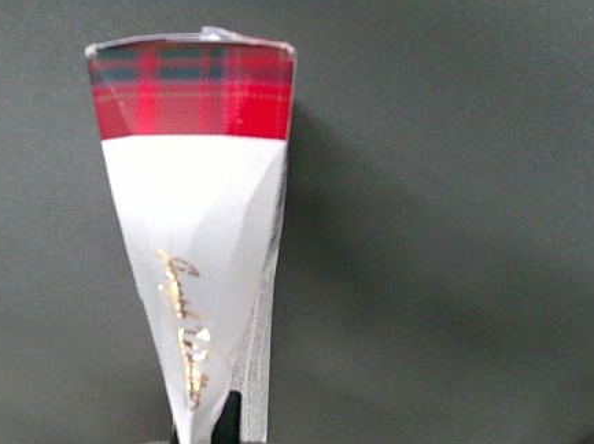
Operator: Please estimate how far the box at pixel (195, 266) lies from the spot at (421, 217).
Options: 0.127 m | 0.323 m | 0.080 m | 0.203 m
Robot: 0.127 m
Operator: What distance is the spot at (148, 85) from the camera at?
Options: 0.064 m | 0.111 m
Robot: 0.111 m
Operator: Which of the spot at (158, 219) and the spot at (147, 7) is at the greater distance from the camera?
Options: the spot at (158, 219) | the spot at (147, 7)
Robot: the spot at (147, 7)
Operator: Distance from the spot at (158, 219) to the spot at (147, 7)?
Options: 0.045 m | 0.027 m | 0.075 m | 0.124 m
Robot: 0.124 m
